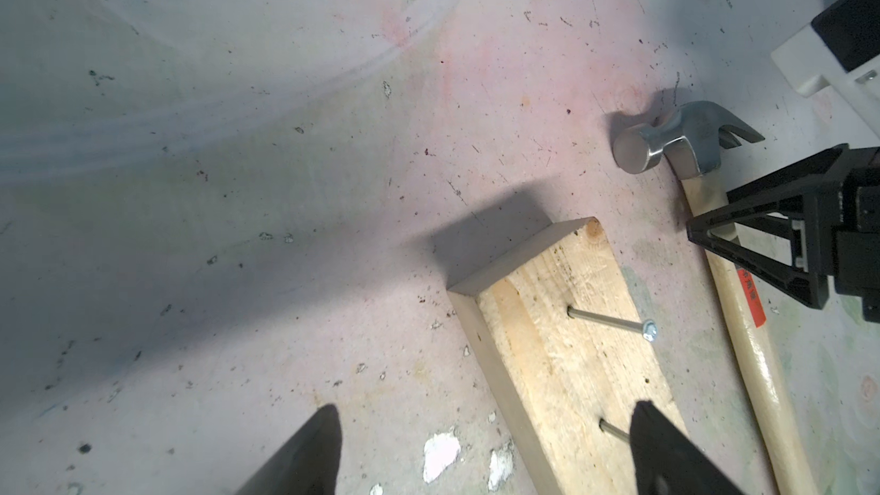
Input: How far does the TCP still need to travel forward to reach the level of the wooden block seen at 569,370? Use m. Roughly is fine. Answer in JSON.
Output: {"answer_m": 0.06}
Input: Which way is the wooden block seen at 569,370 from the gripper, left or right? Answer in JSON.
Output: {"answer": "right"}
